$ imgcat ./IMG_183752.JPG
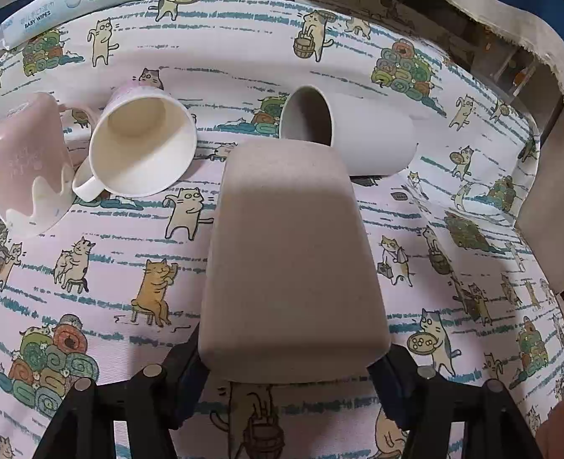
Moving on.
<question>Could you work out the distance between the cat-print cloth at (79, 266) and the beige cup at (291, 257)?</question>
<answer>~14.4 centimeters</answer>
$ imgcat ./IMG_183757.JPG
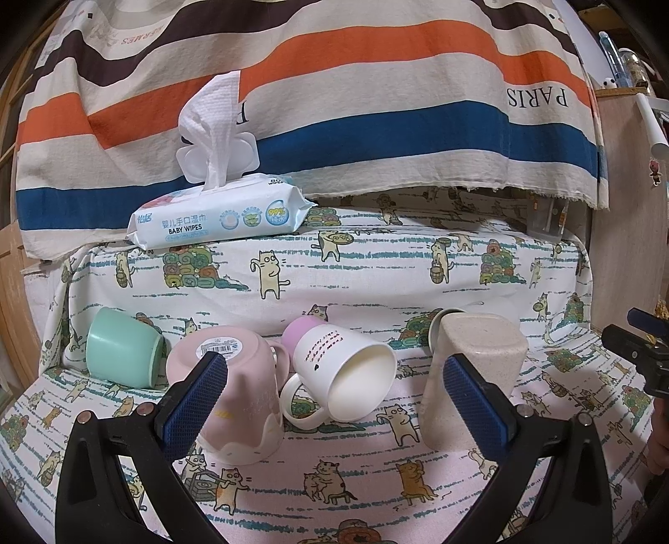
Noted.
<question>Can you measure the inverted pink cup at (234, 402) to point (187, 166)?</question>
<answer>~28.6 centimeters</answer>
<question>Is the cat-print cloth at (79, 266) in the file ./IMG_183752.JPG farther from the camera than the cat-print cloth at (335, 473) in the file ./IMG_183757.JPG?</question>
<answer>no</answer>
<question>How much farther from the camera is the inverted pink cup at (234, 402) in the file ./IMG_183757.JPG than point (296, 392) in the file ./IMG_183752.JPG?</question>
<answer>3.2 centimeters</answer>
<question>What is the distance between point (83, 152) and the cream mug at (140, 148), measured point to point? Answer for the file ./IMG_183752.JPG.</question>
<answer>~6.6 centimeters</answer>
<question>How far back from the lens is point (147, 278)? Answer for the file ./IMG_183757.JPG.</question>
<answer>~25.7 centimeters</answer>
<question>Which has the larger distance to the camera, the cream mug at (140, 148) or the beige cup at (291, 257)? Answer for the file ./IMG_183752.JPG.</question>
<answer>the cream mug</answer>
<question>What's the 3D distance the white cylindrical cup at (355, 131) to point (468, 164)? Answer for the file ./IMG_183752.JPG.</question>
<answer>~23.8 centimeters</answer>
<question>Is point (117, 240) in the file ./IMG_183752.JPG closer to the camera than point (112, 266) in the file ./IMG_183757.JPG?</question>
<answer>yes</answer>
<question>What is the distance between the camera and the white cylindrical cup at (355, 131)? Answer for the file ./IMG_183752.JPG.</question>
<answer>~18.0 centimeters</answer>
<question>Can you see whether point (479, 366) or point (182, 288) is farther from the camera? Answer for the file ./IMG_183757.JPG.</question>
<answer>point (182, 288)</answer>
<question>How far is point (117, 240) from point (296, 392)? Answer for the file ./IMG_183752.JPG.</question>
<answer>~14.6 centimeters</answer>
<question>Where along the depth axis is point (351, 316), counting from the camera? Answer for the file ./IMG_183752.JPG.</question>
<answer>~7.3 centimeters</answer>
